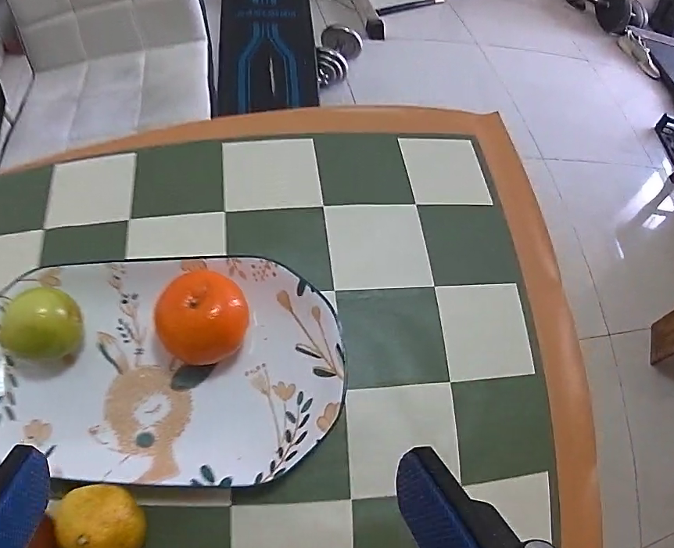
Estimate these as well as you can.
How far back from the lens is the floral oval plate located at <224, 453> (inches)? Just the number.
11.4
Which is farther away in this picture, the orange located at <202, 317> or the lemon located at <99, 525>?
orange
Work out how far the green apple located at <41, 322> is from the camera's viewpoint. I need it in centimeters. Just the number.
27.1
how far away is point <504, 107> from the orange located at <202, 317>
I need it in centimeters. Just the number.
157.2
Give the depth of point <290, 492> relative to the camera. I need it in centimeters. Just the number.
29.5
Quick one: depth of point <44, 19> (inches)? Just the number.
30.4
